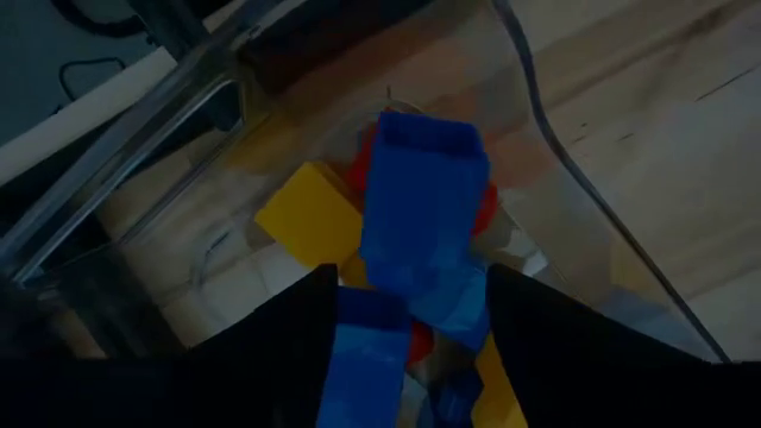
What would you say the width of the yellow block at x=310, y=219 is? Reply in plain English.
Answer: 3.8 centimetres, roughly.
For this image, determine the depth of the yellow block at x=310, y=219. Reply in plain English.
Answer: Approximately 14.8 centimetres.
